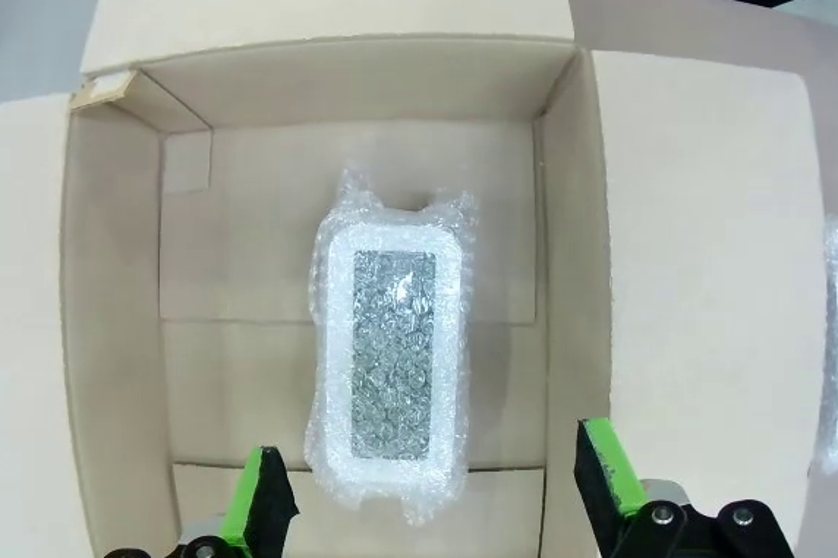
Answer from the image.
### Quick check: the boxed wrapped clock at <394, 362> wider than 4 cm?
Yes

### Figure out the length of the boxed wrapped clock at <394, 362>.
15.1 cm

### Estimate depth: the boxed wrapped clock at <394, 362>.
26.6 cm

